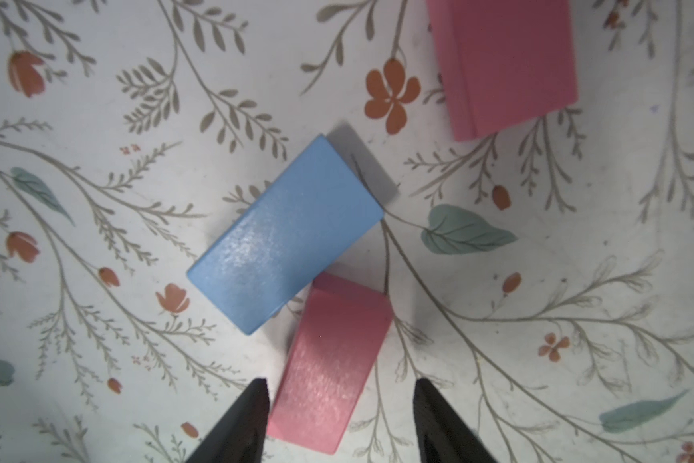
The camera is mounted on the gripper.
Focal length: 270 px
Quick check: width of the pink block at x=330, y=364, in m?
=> 0.029 m
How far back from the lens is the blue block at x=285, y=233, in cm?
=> 8.1 cm
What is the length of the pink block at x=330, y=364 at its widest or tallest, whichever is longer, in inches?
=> 2.4 in
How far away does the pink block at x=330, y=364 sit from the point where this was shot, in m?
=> 0.092 m
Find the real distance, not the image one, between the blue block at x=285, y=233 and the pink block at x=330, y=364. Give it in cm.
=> 4.5 cm
